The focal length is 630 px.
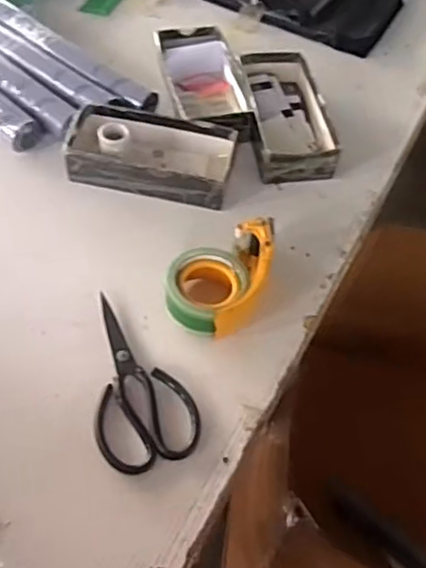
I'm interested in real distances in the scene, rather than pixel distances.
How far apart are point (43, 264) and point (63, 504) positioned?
0.963 feet

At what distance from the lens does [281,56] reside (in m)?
0.972

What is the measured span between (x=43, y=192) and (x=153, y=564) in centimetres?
51.0

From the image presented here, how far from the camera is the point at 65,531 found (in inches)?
23.61

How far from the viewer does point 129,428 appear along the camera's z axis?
648 mm

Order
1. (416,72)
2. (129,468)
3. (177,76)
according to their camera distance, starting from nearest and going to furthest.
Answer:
1. (129,468)
2. (177,76)
3. (416,72)

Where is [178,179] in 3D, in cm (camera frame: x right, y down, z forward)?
(-4.4, -13.5, 80.9)

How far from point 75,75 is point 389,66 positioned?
53.8cm

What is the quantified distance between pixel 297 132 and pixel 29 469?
1.944 ft

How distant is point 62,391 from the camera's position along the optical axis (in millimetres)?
696

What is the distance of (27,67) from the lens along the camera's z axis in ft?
3.049

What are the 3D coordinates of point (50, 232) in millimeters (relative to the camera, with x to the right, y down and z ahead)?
(-211, -67, 824)

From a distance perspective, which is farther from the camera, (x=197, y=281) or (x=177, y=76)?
(x=177, y=76)

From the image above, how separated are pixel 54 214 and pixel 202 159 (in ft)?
0.730

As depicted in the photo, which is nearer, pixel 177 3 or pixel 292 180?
pixel 292 180

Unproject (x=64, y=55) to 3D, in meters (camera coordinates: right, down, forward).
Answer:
(-0.227, -0.350, 0.963)

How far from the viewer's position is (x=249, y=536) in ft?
3.475

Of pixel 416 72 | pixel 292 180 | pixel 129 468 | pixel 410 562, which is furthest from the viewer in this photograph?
pixel 410 562

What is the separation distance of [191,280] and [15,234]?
9.40 inches

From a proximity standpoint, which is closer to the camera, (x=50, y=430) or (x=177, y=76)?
(x=50, y=430)

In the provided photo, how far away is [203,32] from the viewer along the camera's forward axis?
990 mm

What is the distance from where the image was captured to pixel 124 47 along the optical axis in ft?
3.494

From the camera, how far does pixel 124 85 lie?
911 mm
